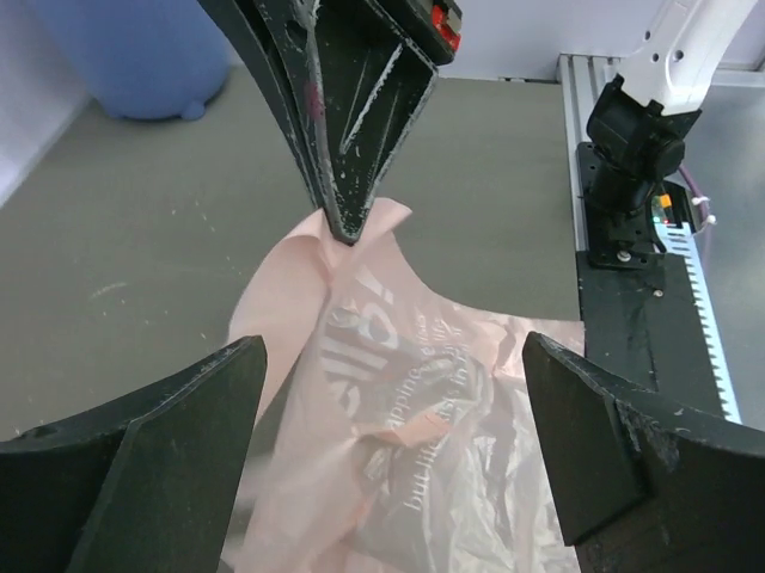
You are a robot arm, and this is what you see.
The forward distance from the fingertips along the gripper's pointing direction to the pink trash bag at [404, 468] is 5.2 cm.
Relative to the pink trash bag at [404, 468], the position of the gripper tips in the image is higher.
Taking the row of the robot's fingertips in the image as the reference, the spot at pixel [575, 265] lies above it.
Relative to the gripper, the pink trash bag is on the right.
